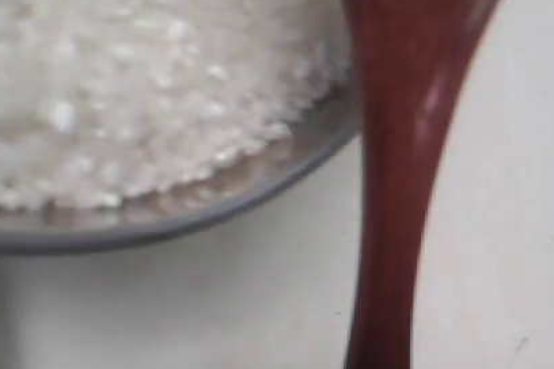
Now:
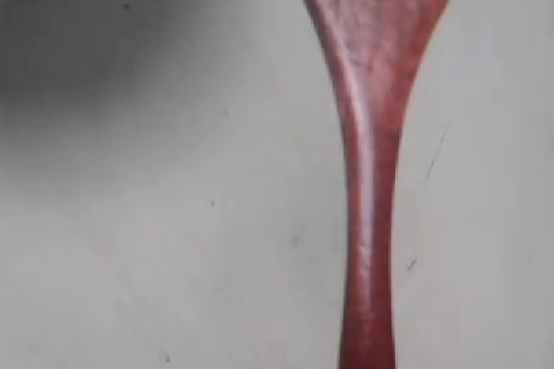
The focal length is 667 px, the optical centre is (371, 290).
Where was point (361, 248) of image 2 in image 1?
moved
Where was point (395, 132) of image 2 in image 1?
moved
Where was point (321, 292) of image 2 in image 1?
out of view
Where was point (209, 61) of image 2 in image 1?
[352, 160]
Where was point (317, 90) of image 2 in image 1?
[454, 175]
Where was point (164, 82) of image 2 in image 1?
[305, 189]
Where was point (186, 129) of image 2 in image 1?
[322, 238]
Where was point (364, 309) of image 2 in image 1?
moved
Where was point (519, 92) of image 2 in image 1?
out of view
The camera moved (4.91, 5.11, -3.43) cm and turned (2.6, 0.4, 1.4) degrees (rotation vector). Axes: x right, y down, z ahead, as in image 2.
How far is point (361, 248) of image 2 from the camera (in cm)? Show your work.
Same point in image 1: it moved, so can't triangulate
Depth ~ 10.3 cm
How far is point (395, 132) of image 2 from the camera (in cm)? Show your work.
Same point in image 1: it moved, so can't triangulate
Depth ~ 10.4 cm
